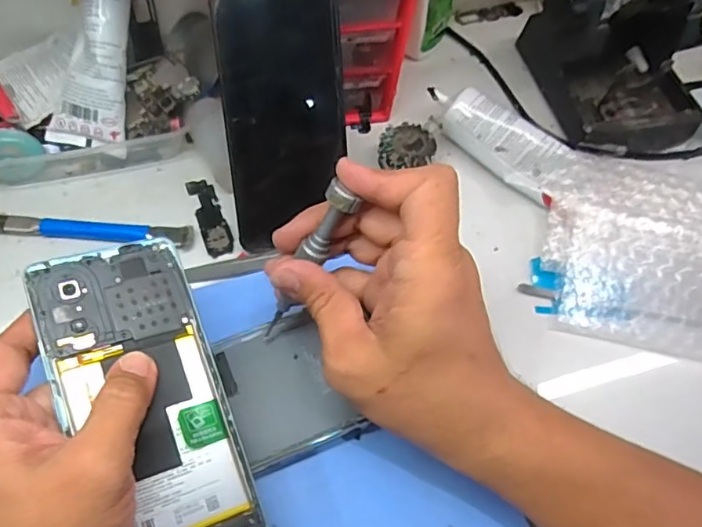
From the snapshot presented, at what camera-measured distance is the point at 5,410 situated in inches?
8.52

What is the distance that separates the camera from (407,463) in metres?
0.314

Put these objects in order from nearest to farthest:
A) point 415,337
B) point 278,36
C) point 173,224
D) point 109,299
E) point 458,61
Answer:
1. point 415,337
2. point 109,299
3. point 278,36
4. point 173,224
5. point 458,61

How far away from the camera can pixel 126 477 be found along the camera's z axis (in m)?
0.207

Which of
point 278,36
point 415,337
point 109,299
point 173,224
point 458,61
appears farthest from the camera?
point 458,61

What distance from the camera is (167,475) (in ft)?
0.817

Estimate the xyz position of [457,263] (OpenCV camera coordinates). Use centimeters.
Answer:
(4.4, 0.1, 25.0)

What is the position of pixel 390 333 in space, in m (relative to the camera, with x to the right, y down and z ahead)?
(0.016, 0.031, 0.248)

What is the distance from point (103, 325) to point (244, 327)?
4.07 inches

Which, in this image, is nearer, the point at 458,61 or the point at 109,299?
the point at 109,299

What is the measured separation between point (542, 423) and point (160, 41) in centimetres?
39.7

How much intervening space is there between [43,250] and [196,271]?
11.3 cm

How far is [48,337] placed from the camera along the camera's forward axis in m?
0.253

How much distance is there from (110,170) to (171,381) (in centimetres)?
22.3

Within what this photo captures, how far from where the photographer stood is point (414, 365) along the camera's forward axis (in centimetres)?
24.6

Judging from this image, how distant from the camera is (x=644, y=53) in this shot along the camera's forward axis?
517 mm

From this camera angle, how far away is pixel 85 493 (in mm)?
198

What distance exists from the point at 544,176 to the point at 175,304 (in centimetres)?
28.5

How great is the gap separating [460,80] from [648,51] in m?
0.152

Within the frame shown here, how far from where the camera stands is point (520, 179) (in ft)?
1.432

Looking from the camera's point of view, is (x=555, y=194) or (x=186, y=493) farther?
(x=555, y=194)

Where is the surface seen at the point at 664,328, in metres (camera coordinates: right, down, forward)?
(0.194, 0.042, 0.380)

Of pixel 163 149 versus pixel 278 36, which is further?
pixel 163 149
